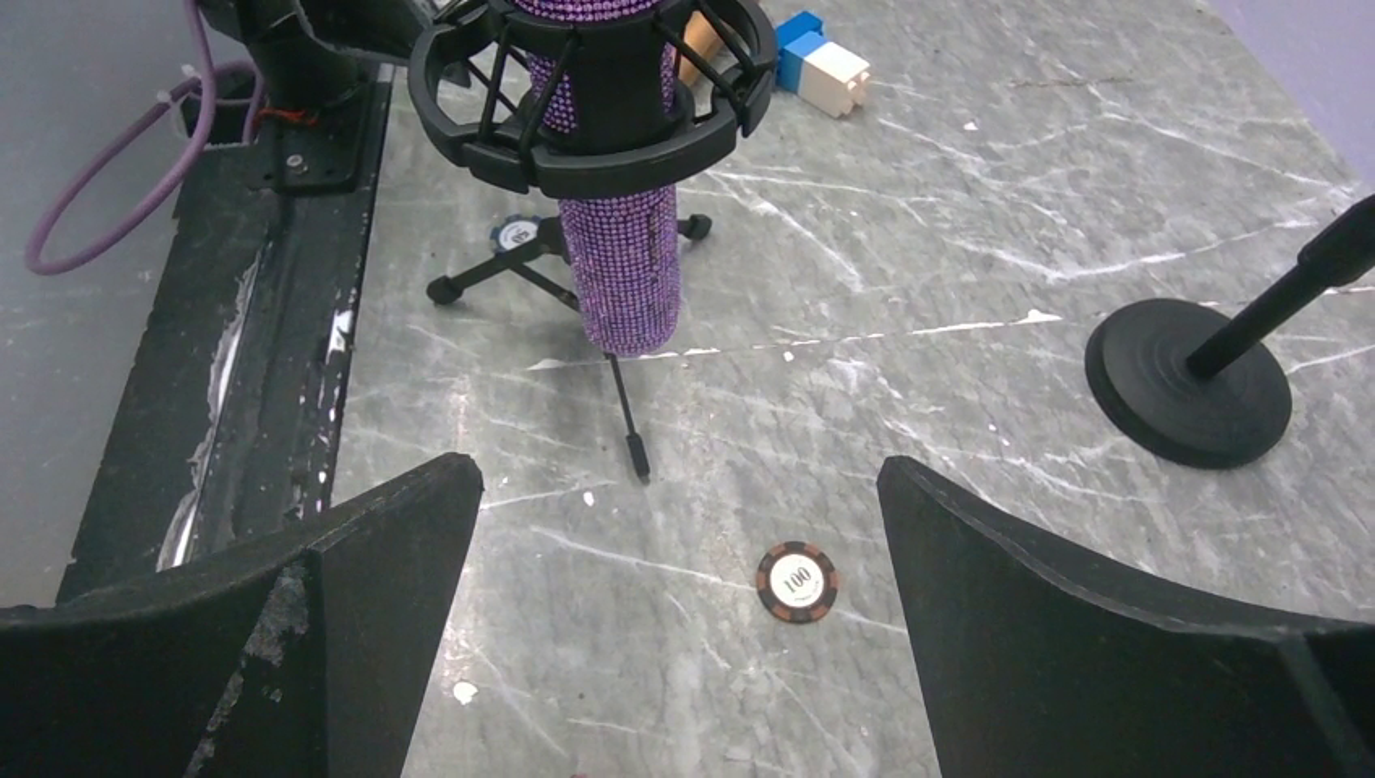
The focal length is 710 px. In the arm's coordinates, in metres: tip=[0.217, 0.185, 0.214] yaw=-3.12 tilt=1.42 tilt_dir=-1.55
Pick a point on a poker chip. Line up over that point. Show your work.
Poker chip: pixel (795, 576)
Going straight down, the gripper lands at: (676, 661)
Offset right in the picture ≈ 0.058 m
Offset up in the picture ≈ 0.040 m
Picture right, in the arm's axes = (cos(yaw), sin(yaw)) = (cos(-3.12), sin(-3.12)) = (-1.000, -0.022)
Picture up, in the arm's axes = (-sin(yaw), cos(yaw)) = (0.022, -1.000)
Move = offset right × picture right + offset up × picture up = 0.058 × (-1.000, -0.022) + 0.040 × (0.022, -1.000) = (-0.057, -0.041) m
New position = tip + move = (0.217, 0.185) + (-0.057, -0.041) = (0.160, 0.144) m
Length of the move = √((-0.057)² + (-0.041)²) = 0.070 m
Lined up to begin with (within 0.02 m)? 0.070 ≥ 0.02, so no
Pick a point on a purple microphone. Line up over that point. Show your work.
Purple microphone: pixel (623, 227)
Going straight down, the gripper lands at: (676, 661)
Offset right in the picture ≈ -0.018 m
Offset up in the picture ≈ 0.094 m
Picture right, in the arm's axes = (cos(yaw), sin(yaw)) = (cos(-3.12), sin(-3.12)) = (-1.000, -0.022)
Picture up, in the arm's axes = (-sin(yaw), cos(yaw)) = (0.022, -1.000)
Move = offset right × picture right + offset up × picture up = -0.018 × (-1.000, -0.022) + 0.094 × (0.022, -1.000) = (0.020, -0.094) m
New position = tip + move = (0.217, 0.185) + (0.020, -0.094) = (0.237, 0.091) m
Length of the move = √(0.020² + (-0.094)²) = 0.096 m
Lined up to begin with (within 0.02 m)? 0.096 ≥ 0.02, so no
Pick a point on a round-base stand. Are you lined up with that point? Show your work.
Round-base stand: pixel (1205, 422)
Going straight down, the gripper lands at: (676, 661)
Offset right in the picture ≈ 0.289 m
Offset up in the picture ≈ 0.124 m
Picture right, in the arm's axes = (cos(yaw), sin(yaw)) = (cos(-3.12), sin(-3.12)) = (-1.000, -0.022)
Picture up, in the arm's axes = (-sin(yaw), cos(yaw)) = (0.022, -1.000)
Move = offset right × picture right + offset up × picture up = 0.289 × (-1.000, -0.022) + 0.124 × (0.022, -1.000) = (-0.286, -0.130) m
New position = tip + move = (0.217, 0.185) + (-0.286, -0.130) = (-0.069, 0.055) m
Length of the move = √((-0.286)² + (-0.130)²) = 0.314 m
Lined up (within 0.02 m)? 0.314 ≥ 0.02, so no
